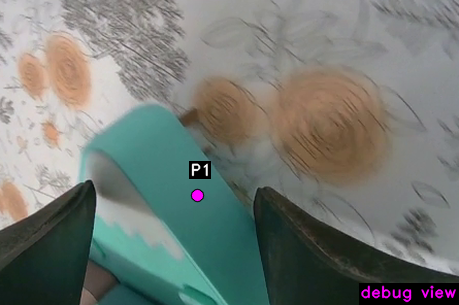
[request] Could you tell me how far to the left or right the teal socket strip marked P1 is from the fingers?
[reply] Right by 8 mm
